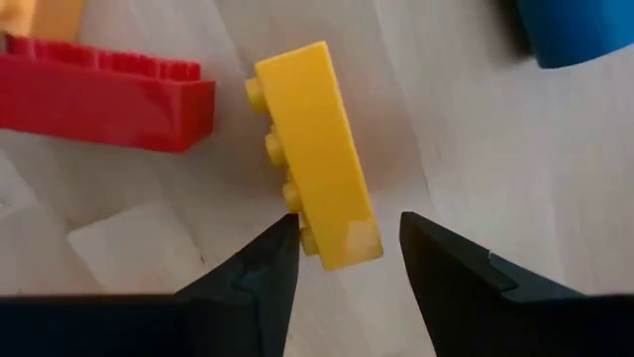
1. In this image, would the yellow square block at 293,89 be right or left of the red block at 84,93?
Options: right | left
right
2. In the photo, does the blue cylinder sit to the right or to the left of the fingertips?
Options: right | left
right
3. Relative to the red block at 84,93, is the blue cylinder up or down in the image?
Options: down | up
up
4. To get to the yellow square block at 293,89, what vertical direction in the photo does the blue cylinder need to move in?
Options: up | down
down
